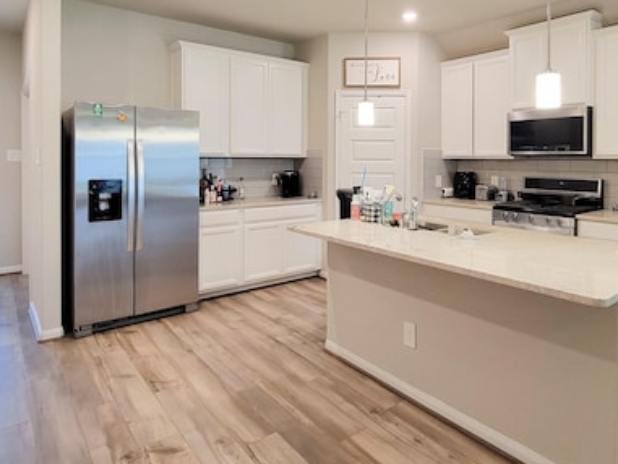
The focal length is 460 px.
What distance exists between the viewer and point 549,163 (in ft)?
13.3

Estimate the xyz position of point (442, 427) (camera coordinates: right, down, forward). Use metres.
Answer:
(0.67, 0.95, 2.33)

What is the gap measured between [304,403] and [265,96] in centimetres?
326

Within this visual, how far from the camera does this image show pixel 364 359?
9.67ft

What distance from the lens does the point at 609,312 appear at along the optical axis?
1593 mm

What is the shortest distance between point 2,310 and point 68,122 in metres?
1.81

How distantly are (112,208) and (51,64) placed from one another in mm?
1115

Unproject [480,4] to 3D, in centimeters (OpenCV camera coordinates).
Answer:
(152, -202, 367)

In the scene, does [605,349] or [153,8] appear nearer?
[605,349]

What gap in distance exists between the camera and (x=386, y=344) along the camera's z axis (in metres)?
2.74

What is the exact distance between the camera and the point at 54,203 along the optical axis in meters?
3.59

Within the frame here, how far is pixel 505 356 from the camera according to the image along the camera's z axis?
2.02 m

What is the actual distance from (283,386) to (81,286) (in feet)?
5.99

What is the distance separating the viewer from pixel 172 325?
3969 millimetres

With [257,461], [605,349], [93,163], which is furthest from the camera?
[93,163]

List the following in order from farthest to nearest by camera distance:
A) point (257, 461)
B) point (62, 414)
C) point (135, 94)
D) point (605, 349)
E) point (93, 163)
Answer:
point (135, 94) > point (93, 163) > point (62, 414) > point (257, 461) > point (605, 349)

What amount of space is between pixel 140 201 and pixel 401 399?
249 centimetres

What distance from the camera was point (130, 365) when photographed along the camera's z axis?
326 centimetres

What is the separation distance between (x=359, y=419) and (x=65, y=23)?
3.95 metres

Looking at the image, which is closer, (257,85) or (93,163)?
(93,163)

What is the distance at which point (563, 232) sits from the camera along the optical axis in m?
3.37

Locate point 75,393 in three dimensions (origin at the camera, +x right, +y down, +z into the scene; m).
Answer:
(-1.27, 0.87, 2.94)

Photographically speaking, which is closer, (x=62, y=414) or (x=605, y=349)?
(x=605, y=349)
